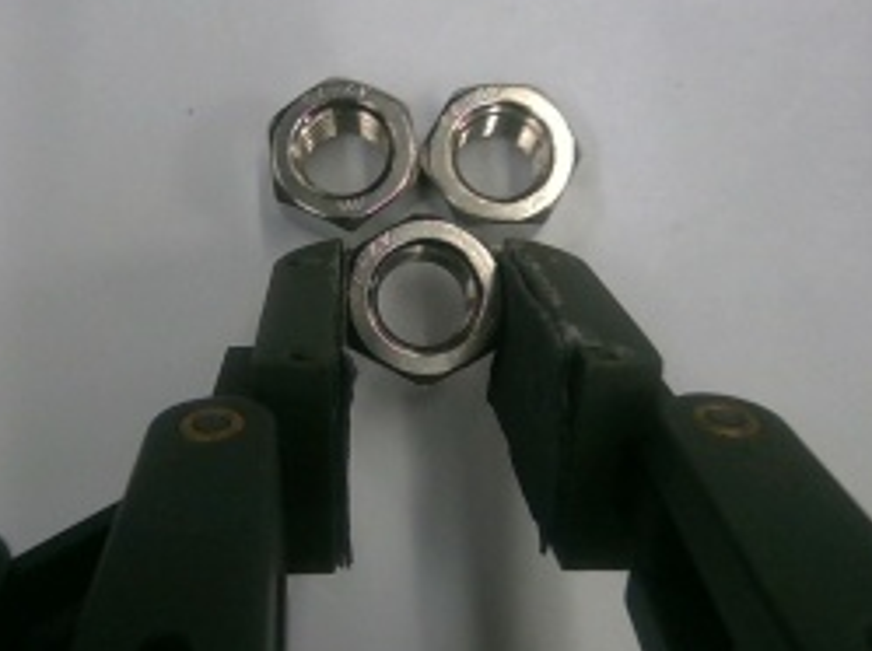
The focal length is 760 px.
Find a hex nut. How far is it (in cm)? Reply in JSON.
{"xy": [492, 110], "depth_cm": 10.9}
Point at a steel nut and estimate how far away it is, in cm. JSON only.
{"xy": [341, 110], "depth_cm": 10.9}
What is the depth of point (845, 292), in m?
0.115
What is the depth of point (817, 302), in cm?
11.5
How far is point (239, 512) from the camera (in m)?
0.060
